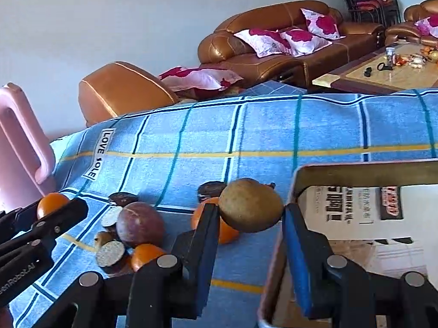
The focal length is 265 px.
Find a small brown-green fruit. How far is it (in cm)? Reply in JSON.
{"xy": [251, 206], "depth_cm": 11.4}
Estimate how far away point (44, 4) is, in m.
1.46
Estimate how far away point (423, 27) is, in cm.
239.6
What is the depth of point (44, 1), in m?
1.46
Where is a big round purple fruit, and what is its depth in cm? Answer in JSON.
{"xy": [140, 225], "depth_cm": 21.8}
